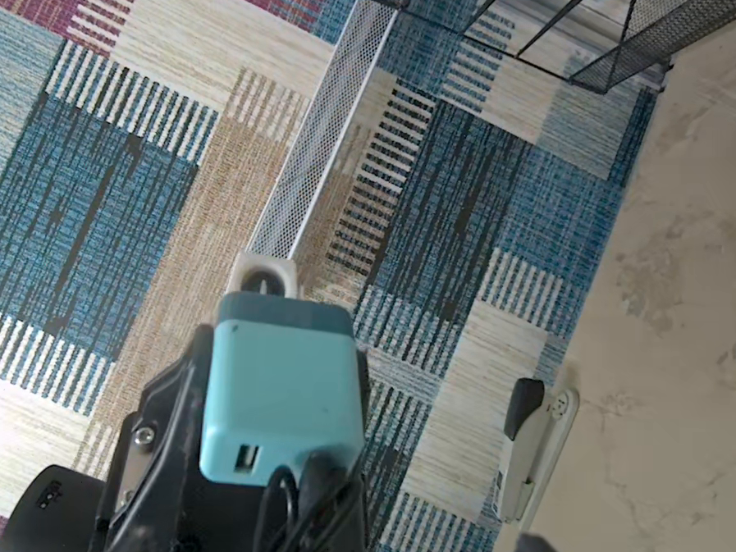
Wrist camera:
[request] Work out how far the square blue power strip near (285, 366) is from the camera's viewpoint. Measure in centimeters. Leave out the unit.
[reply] 14.0
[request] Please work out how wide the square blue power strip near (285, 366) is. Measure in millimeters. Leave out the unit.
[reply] 38
